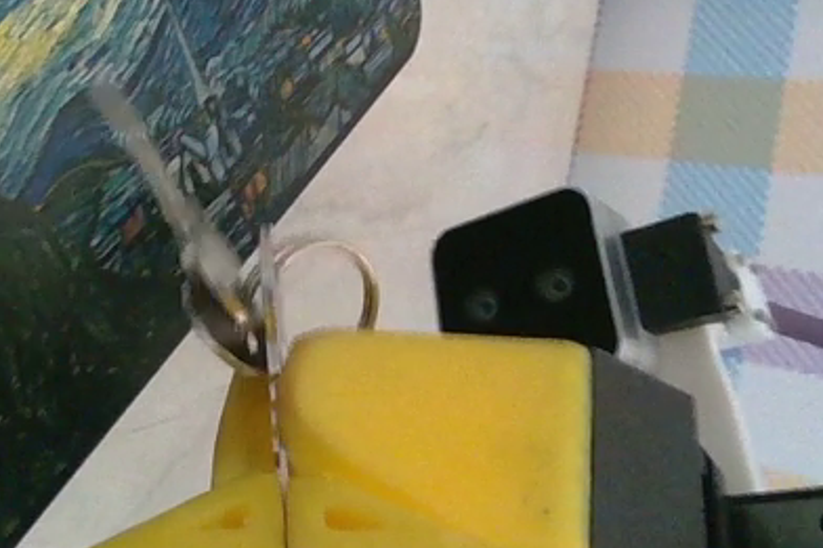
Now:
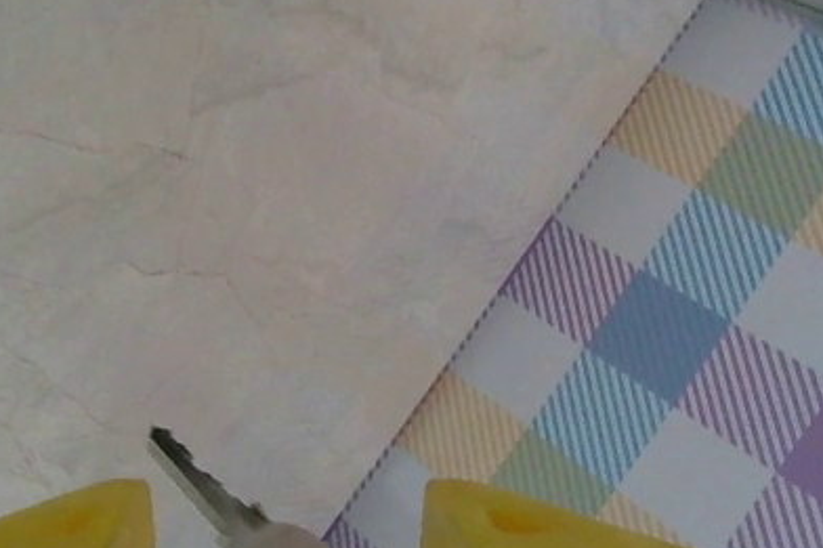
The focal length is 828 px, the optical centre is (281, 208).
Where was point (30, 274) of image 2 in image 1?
hidden
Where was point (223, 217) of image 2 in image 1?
hidden
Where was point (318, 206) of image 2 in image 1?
hidden
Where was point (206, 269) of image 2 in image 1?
hidden
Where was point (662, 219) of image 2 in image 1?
[654, 197]
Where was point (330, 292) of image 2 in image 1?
hidden
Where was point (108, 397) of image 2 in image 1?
out of view
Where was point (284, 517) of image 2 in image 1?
out of view
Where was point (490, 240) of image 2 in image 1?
hidden
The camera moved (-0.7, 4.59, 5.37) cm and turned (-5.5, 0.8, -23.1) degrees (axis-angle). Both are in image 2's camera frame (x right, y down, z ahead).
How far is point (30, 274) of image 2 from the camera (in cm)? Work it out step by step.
In image 1: hidden, so can't triangulate
Depth by eye ≈ 27.6 cm
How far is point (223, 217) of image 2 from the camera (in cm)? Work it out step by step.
In image 1: hidden, so can't triangulate
Depth by eye ≈ 34.4 cm
